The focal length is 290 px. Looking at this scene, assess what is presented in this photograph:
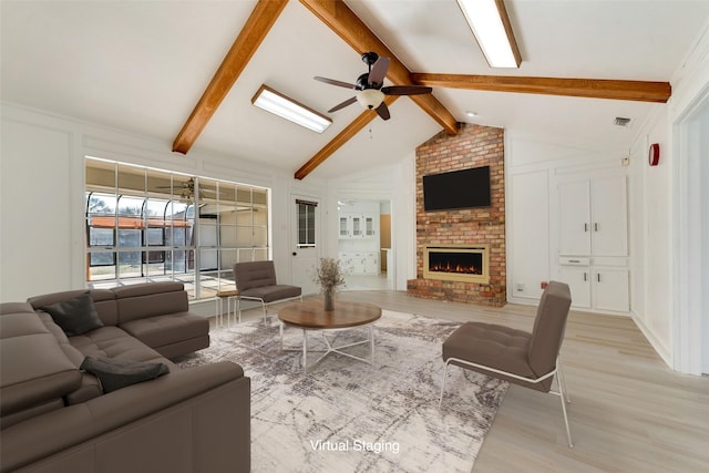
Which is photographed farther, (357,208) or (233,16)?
(357,208)

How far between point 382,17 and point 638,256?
442 cm

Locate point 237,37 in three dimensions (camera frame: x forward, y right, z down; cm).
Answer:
(296, -119, -202)

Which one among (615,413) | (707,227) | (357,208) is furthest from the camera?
(357,208)

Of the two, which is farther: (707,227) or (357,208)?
(357,208)

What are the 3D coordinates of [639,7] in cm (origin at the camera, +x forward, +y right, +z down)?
(202, 198, -159)

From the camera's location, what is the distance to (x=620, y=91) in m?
2.88

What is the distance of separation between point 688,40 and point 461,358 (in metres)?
2.94

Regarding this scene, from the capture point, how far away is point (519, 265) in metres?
5.29

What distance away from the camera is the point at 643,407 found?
210 centimetres

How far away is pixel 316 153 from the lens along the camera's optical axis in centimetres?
564

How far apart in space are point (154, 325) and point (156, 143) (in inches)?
105

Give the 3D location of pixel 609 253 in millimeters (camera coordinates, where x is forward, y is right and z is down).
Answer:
(4414, 3872, 252)

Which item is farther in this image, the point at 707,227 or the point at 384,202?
the point at 384,202

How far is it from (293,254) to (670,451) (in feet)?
18.1

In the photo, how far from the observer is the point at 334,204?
702 cm

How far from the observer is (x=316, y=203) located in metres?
6.71

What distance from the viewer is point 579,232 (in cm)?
467

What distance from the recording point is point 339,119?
4.73m

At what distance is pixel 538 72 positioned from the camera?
316 centimetres

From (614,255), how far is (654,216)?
138cm

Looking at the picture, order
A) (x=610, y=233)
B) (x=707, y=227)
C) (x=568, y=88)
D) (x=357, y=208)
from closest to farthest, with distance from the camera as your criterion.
(x=707, y=227) < (x=568, y=88) < (x=610, y=233) < (x=357, y=208)

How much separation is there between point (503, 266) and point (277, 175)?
4643 millimetres
